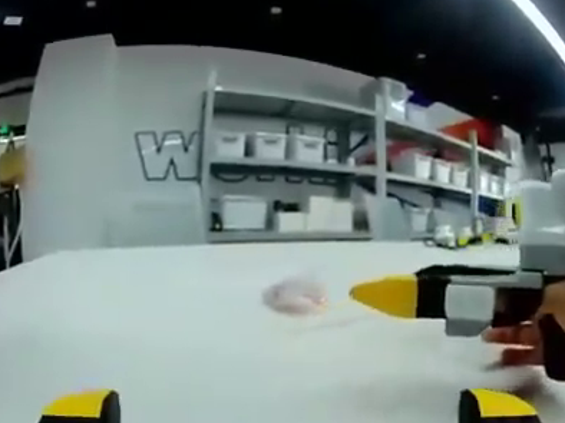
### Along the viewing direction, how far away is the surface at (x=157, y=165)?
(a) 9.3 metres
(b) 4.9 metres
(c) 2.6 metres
c

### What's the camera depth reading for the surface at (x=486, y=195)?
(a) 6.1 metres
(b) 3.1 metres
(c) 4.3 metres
b

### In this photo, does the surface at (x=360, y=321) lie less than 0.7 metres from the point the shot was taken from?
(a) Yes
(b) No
a

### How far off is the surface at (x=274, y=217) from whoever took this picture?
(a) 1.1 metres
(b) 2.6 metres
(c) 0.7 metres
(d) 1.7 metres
b

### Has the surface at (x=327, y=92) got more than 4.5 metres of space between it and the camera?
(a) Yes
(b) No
b

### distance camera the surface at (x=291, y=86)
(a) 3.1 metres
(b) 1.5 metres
a

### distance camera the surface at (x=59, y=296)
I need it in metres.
0.4 metres.

